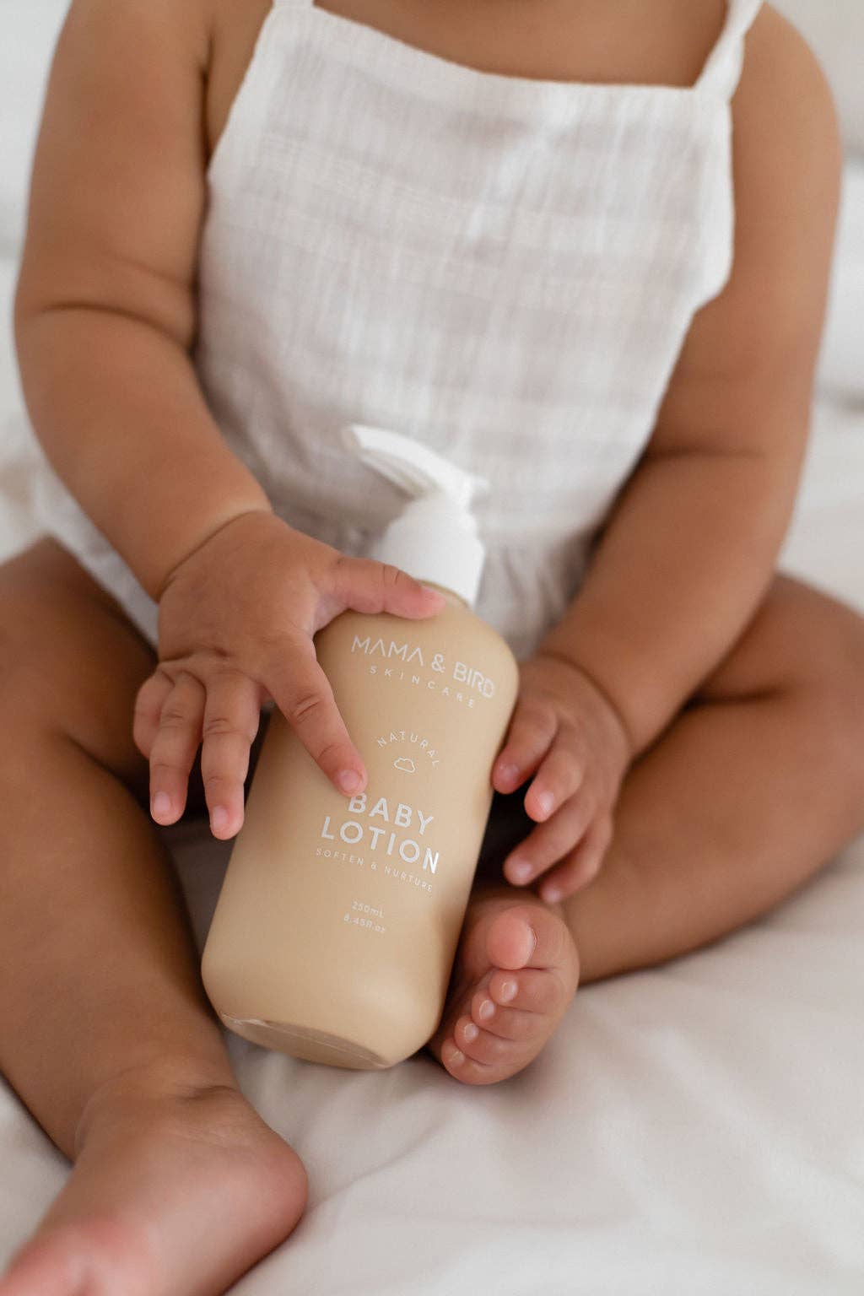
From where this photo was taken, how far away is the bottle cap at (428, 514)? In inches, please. 21.8
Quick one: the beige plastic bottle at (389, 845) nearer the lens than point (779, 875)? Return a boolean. true
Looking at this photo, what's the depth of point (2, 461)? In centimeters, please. 79.8
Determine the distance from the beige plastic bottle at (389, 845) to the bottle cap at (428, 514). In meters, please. 0.098
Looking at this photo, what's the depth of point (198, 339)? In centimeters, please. 71.1
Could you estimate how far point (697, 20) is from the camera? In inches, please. 26.8
